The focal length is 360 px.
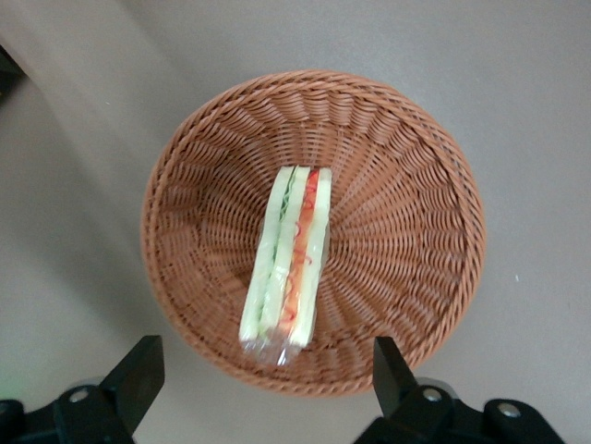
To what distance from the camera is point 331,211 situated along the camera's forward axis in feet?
1.077

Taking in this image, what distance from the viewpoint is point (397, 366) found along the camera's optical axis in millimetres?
120

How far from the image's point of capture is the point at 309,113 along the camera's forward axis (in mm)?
304

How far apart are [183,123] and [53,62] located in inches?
6.21

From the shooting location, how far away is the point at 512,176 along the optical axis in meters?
0.327

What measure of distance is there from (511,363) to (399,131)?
0.281 m

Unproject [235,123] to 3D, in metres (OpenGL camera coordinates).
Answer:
(-0.052, 0.086, -0.299)

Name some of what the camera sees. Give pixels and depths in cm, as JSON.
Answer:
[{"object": "sandwich", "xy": [287, 263], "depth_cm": 26.8}, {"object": "basket", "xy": [397, 203], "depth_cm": 32.9}]

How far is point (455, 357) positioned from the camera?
1.254 ft

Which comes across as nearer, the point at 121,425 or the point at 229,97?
the point at 121,425

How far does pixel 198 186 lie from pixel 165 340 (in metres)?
0.190

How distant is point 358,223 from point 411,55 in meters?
0.151

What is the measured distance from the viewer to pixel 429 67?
307 mm

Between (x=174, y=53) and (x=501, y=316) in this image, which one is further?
(x=501, y=316)

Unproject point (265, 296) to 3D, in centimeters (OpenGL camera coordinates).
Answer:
(-2.3, -5.0, -25.9)

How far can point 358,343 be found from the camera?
360 millimetres

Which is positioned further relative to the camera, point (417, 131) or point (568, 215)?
point (568, 215)

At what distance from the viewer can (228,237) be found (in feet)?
1.155
